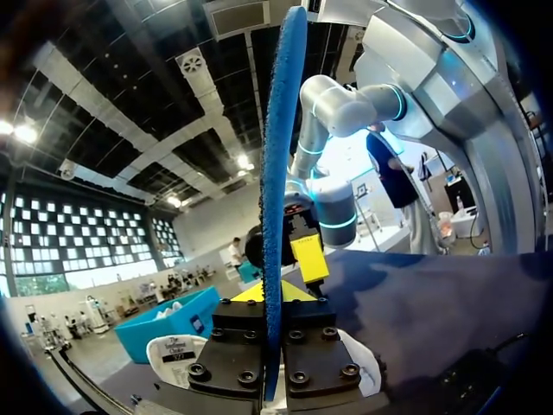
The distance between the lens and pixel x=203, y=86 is 142.4 inches.
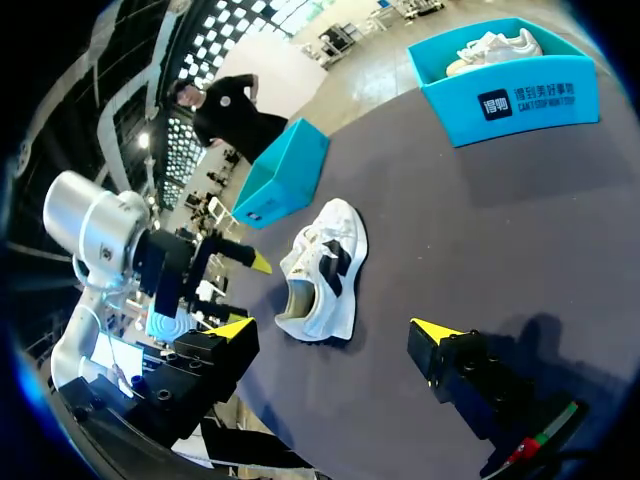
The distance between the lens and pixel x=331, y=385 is 12.5 inches.
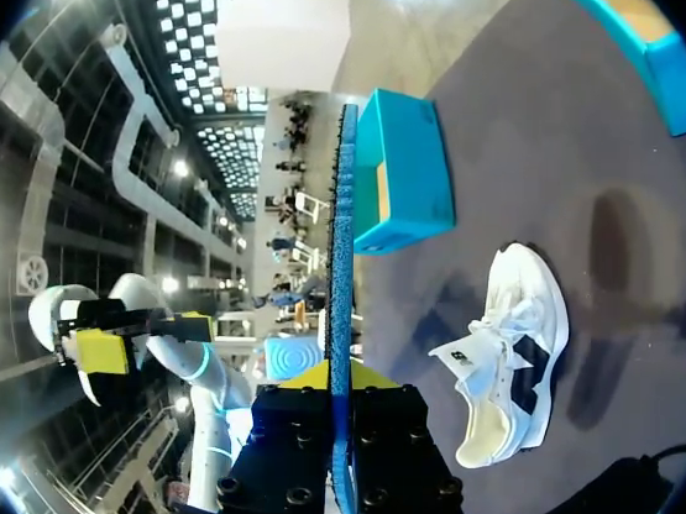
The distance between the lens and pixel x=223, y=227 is 264.5 inches.
